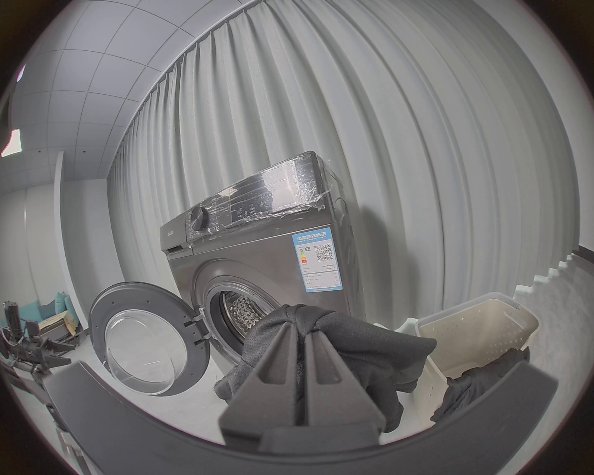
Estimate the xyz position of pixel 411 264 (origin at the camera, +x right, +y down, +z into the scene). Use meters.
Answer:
(0.610, 0.144, 0.739)

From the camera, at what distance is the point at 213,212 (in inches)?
13.27

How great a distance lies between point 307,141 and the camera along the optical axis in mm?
770

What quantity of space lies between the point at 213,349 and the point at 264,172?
659 millimetres

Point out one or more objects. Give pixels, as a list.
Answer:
- basket (476,331)
- bunched garment (371,352)

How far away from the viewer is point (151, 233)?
140.3 cm

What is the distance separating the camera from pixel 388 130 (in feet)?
2.110

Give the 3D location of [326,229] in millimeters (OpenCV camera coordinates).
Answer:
(47, -13, 254)

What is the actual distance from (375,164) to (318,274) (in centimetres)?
63.0

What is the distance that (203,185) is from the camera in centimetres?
102.3

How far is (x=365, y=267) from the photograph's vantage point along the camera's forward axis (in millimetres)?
779

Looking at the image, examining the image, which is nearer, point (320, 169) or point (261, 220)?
point (320, 169)

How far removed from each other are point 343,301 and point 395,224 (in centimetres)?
59.9

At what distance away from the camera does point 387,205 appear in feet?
2.206

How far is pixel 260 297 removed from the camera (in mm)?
346

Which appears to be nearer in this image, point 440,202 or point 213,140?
point 440,202

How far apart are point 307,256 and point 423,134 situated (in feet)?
2.765

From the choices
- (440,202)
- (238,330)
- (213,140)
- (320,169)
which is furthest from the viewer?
(213,140)
